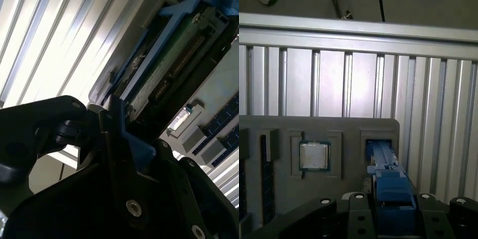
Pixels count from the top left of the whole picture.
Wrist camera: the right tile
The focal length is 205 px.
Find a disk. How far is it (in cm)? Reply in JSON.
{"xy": [386, 175], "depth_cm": 14.4}
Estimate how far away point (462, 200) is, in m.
0.11
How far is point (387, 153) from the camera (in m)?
0.20
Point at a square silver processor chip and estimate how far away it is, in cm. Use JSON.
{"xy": [314, 156], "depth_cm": 23.8}
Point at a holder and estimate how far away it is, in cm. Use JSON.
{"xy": [345, 129], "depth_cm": 24.6}
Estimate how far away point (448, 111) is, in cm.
25.9
